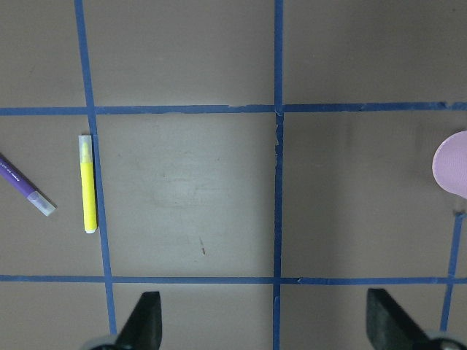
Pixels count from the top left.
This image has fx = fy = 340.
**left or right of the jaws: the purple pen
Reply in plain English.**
left

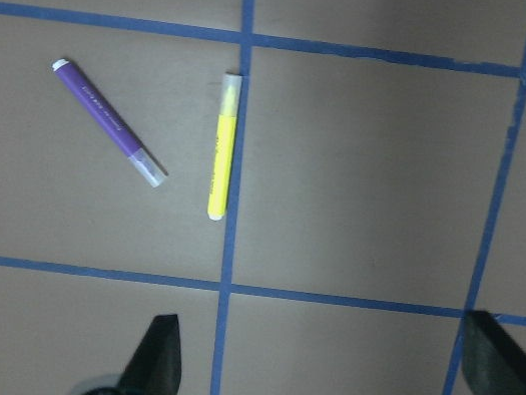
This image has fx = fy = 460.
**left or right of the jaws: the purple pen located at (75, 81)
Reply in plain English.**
left

